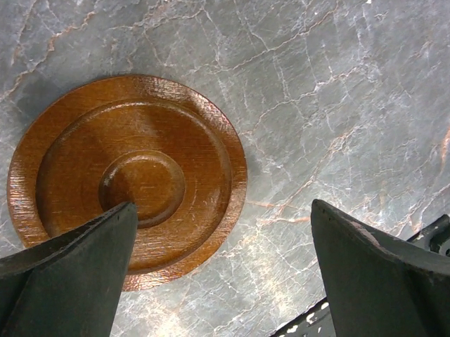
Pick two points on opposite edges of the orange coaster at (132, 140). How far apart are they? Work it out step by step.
Actual span ≈ 11.0 cm
Opposite edges: (26, 131), (234, 223)
Apparent span = √((234 - 26)² + (223 - 131)²) = 227 px
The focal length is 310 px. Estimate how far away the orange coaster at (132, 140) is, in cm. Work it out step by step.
Distance = focal length · actual span / apparent span = 310 · 11.0 / 227 = 15.0 cm
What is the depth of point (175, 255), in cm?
16.6
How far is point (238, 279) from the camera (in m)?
0.199
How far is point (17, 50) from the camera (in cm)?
11.8
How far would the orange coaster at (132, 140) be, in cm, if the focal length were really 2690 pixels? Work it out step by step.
Distance = focal length · actual span / apparent span = 2690 · 11.0 / 227 = 130.4 cm
